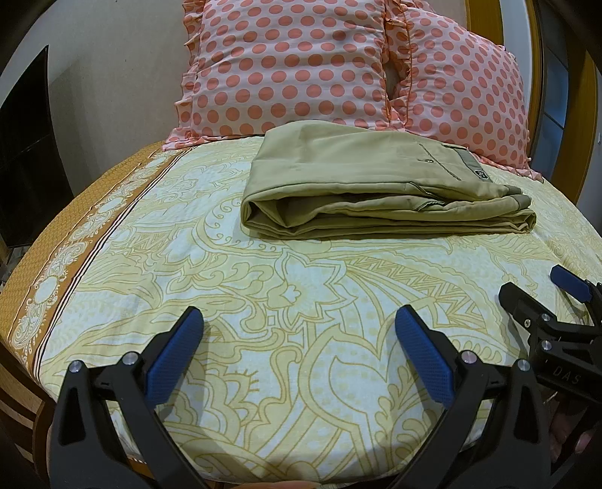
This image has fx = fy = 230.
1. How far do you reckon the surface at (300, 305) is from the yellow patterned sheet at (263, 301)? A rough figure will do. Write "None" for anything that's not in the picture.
21 mm
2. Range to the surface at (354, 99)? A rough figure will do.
365 mm
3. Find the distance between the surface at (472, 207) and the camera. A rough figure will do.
156 mm
